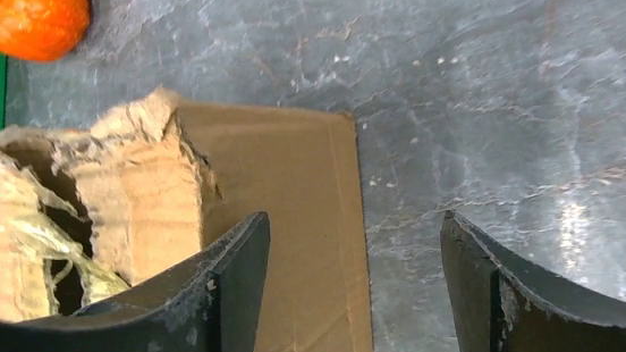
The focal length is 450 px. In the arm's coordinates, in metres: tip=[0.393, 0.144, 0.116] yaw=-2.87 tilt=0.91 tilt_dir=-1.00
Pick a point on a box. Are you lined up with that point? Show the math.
Box: pixel (295, 271)
Where the gripper would land if lowered vertically: (422, 198)
Error right in the picture: about -0.036 m
Error up in the picture: about -0.024 m
Picture right, in the arm's axes = (cos(yaw), sin(yaw)) = (cos(-2.87), sin(-2.87)) = (-0.963, -0.268)
Picture up, in the arm's axes = (-sin(yaw), cos(yaw)) = (0.268, -0.963)
Move = error right * picture right + error up * picture up = -0.036 * (-0.963, -0.268) + (-0.024) * (0.268, -0.963) = (0.028, 0.033) m
New position = tip + move = (0.393, 0.144) + (0.028, 0.033) = (0.421, 0.177) m
Distance to move = sqrt(0.028^2 + 0.033^2) = 0.043 m
Lined up (within 0.02 m)? 0.043 >= 0.02, so no
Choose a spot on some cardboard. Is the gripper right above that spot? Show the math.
Cardboard: pixel (126, 181)
Where the gripper would land if lowered vertically: (422, 198)
Error right in the picture: about -0.064 m
Error up in the picture: about 0.016 m
Picture right, in the arm's axes = (cos(yaw), sin(yaw)) = (cos(-2.87), sin(-2.87)) = (-0.963, -0.268)
Picture up, in the arm's axes = (-sin(yaw), cos(yaw)) = (0.268, -0.963)
Move = error right * picture right + error up * picture up = -0.064 * (-0.963, -0.268) + 0.016 * (0.268, -0.963) = (0.066, 0.002) m
New position = tip + move = (0.393, 0.144) + (0.066, 0.002) = (0.459, 0.146) m
Distance to move = sqrt(0.066^2 + 0.002^2) = 0.066 m
Lined up (within 0.02 m)? 0.066 >= 0.02, so no
